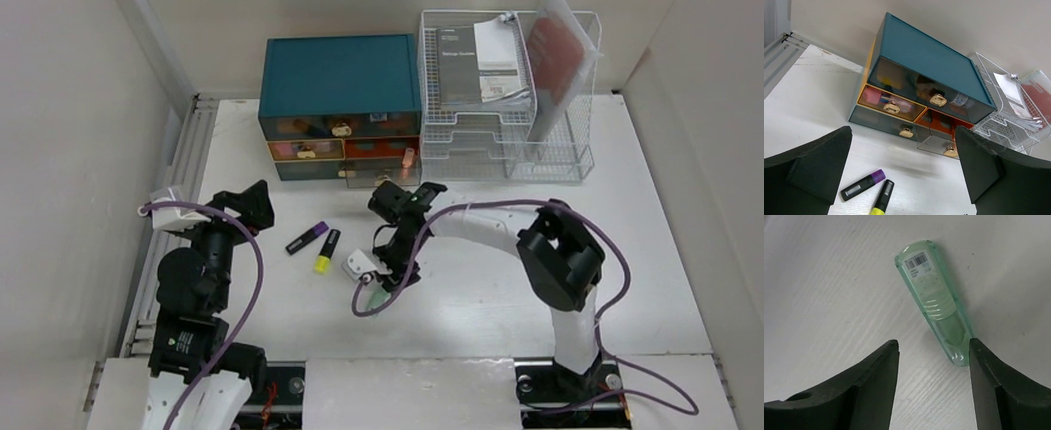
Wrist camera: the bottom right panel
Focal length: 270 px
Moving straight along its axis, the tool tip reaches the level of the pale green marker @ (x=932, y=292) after 3.1 centimetres.
